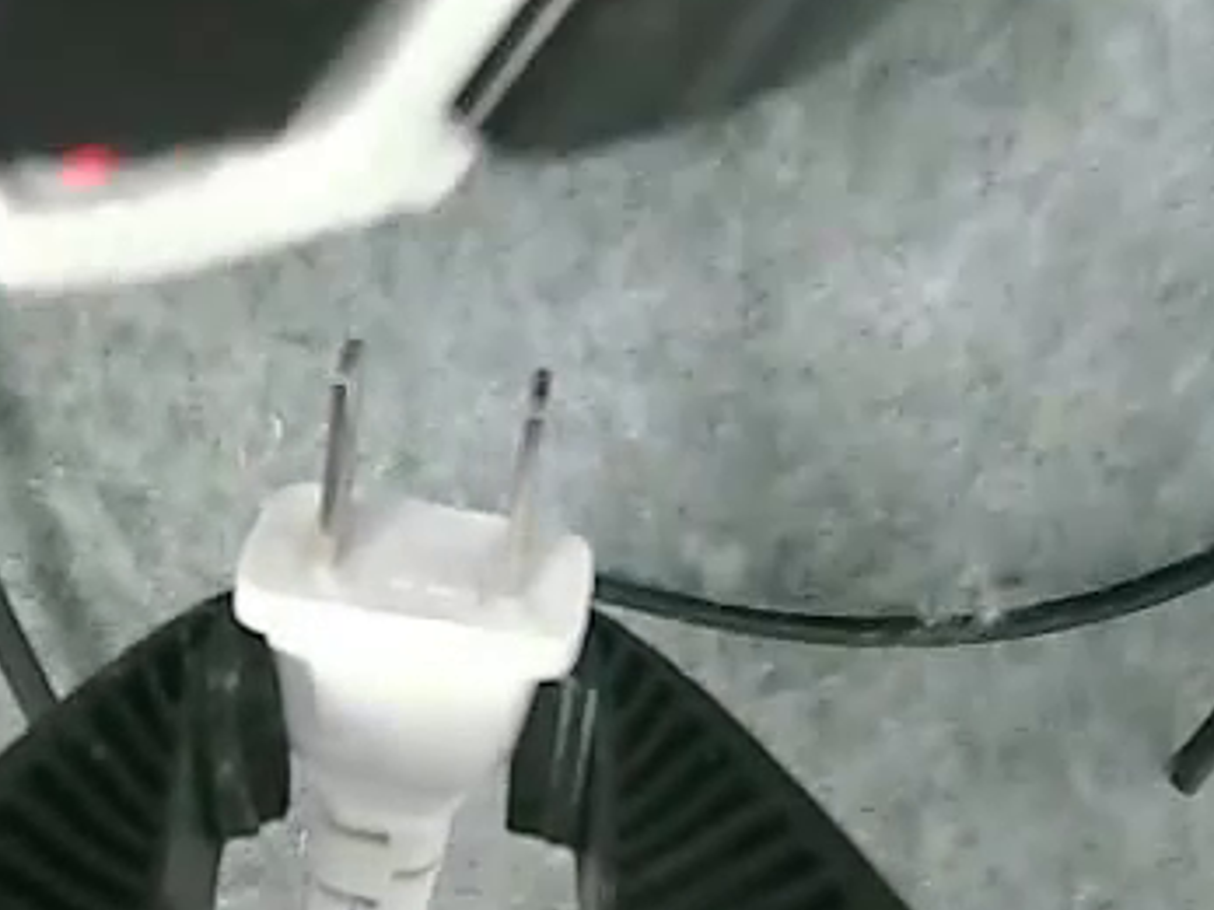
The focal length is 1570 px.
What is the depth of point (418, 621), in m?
0.111
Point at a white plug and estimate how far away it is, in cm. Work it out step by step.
Position in the image: (421, 621)
Edges: (239, 564), (526, 711)
Span in the image = sqrt((526 - 239)^2 + (711 - 564)^2) = 322 px
Physical span ≈ 2.4 cm
Depth = focal length * physical span / span in the image = 1570 * 2.4 / 322 = 11.7 cm
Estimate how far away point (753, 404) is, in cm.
21.3
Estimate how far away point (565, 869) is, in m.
0.243
